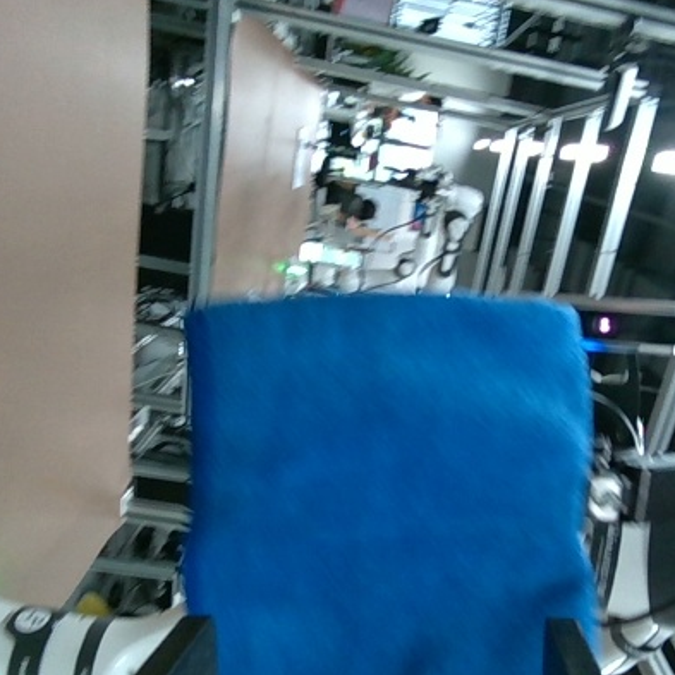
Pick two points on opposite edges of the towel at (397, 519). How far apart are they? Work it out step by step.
Physical span: about 9.9 cm
Opposite edges: (193, 519), (581, 519)
Apparent span = 581 - 193 = 388 px
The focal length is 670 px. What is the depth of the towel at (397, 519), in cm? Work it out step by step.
Distance from the camera = focal length * physical span / apparent span = 670 * 9.9 / 388 = 17.1 cm
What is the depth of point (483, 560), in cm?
17.1
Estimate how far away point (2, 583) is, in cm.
96.9
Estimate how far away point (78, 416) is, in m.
1.16
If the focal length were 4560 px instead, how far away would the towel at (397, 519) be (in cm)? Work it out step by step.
Distance from the camera = focal length * physical span / apparent span = 4560 * 9.9 / 388 = 116.4 cm
